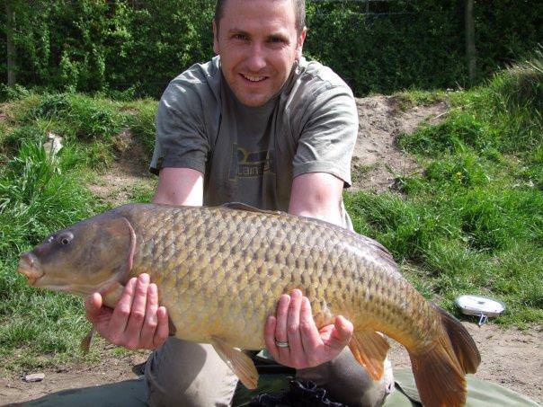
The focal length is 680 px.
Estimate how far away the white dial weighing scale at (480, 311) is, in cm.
335.2
